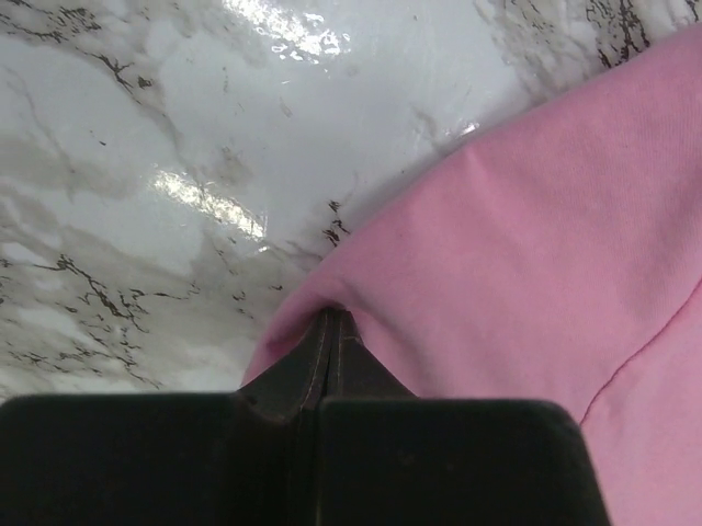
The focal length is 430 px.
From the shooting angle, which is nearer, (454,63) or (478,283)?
(454,63)

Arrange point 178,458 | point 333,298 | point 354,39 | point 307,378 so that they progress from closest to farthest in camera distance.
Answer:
point 178,458 < point 307,378 < point 354,39 < point 333,298

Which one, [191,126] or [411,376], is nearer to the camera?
[191,126]

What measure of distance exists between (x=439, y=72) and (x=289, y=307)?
0.09 m

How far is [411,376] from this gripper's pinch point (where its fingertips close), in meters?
0.04

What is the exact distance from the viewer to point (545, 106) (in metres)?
0.13

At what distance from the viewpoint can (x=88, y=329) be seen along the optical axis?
0.15 metres

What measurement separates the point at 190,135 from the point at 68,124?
3.6 centimetres

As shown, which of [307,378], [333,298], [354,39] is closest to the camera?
[307,378]

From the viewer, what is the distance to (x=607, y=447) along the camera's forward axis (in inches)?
7.12

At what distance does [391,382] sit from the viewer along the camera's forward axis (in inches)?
3.38

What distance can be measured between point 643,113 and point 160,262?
0.525 feet

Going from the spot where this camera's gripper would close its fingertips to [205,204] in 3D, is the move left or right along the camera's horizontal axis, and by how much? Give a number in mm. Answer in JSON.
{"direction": "left", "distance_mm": 41}

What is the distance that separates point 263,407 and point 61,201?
0.361 feet

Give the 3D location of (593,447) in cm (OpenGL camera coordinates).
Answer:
(10.2, -7.6, -18.1)

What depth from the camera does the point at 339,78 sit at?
12.6 cm

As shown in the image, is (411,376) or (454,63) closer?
(454,63)

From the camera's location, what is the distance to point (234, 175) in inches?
5.31

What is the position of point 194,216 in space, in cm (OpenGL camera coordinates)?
(-5.2, 1.7, -13.9)

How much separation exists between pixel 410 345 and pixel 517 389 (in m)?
0.05

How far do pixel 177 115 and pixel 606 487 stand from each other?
22.8cm

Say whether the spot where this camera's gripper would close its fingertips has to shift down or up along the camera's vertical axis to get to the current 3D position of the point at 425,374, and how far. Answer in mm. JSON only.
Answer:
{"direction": "down", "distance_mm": 21}

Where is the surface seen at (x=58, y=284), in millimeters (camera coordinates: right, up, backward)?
(-101, -6, -145)

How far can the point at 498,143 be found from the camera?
0.431ft

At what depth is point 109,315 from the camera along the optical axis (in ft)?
0.49

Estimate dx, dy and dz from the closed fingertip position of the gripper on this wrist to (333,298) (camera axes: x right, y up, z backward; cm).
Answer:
(0.0, 0.8, 0.4)

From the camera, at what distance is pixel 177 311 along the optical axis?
151mm
